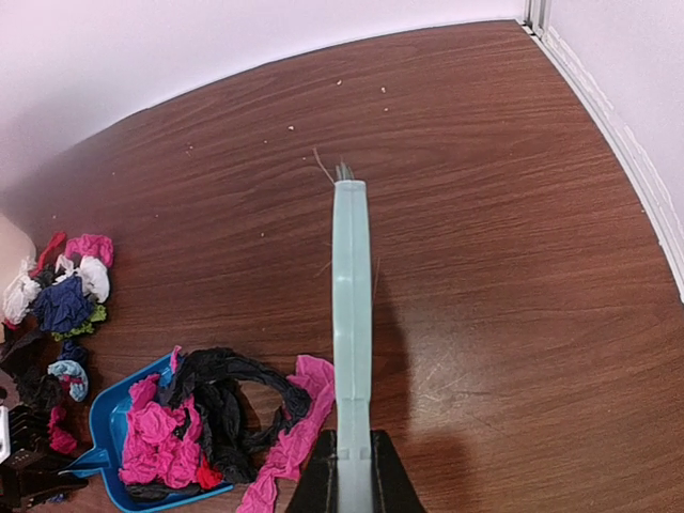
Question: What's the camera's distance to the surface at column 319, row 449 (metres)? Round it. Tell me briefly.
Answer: The surface at column 319, row 449 sits about 0.08m away.

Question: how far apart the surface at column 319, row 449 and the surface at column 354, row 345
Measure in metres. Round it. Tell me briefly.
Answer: 0.03m or so.

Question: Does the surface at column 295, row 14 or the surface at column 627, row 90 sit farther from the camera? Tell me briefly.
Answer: The surface at column 295, row 14, by depth.

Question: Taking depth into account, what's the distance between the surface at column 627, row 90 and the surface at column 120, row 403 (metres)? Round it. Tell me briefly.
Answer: Looks like 0.62m.

